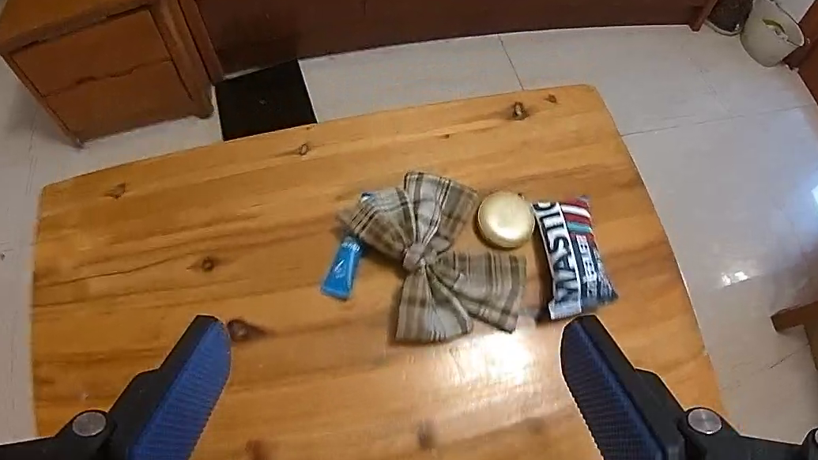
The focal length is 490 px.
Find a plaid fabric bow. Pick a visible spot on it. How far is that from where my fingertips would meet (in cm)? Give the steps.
Where the fingertips would meet: pixel (385, 315), depth ≈ 13.1 cm
Plaid fabric bow: pixel (412, 222), depth ≈ 41.3 cm
Forward = object depth − fingertip depth = 41.3 − 13.1 = 28.2 cm
Right of the fingertips ≈ 2.3 cm
Down from the fingertips ≈ -0.6 cm
Straight-line distance = √(forward² + right² + down²) = √(28.2² + 2.3² + (-0.6)²) = 28.3 cm
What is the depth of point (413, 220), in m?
0.415
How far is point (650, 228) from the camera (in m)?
0.426
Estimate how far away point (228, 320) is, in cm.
37.9
